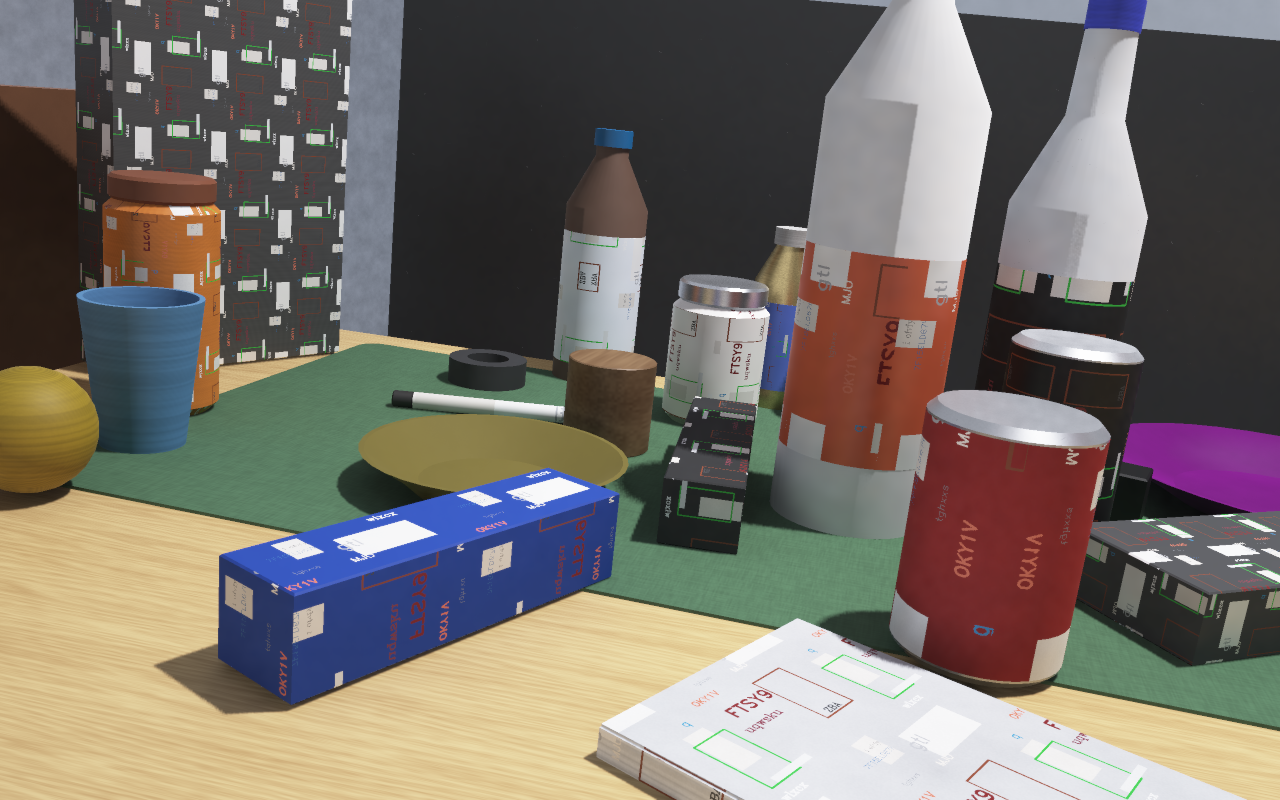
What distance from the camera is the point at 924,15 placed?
576 mm

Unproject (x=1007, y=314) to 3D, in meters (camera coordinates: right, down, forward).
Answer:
(0.212, -0.049, 0.650)

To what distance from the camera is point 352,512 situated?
22.85 inches

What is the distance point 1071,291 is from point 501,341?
82.7 cm

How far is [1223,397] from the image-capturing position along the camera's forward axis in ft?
3.917

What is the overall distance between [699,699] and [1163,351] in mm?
965

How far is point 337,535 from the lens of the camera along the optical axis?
439 mm

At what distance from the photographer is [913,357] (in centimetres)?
59.8

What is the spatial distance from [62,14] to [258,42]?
3.594 m

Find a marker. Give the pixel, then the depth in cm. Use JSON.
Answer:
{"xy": [477, 406], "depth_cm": 77.7}

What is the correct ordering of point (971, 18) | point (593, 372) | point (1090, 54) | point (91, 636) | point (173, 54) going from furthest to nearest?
point (971, 18) → point (173, 54) → point (593, 372) → point (1090, 54) → point (91, 636)

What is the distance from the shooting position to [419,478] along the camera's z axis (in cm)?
63.0

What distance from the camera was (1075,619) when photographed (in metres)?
0.542

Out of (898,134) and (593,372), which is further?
(593,372)

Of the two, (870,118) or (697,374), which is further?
(697,374)

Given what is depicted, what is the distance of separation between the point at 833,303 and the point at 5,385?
1.351 feet

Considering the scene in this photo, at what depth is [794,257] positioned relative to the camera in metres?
0.866

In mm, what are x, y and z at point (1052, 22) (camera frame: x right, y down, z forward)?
(420, -384, 1148)
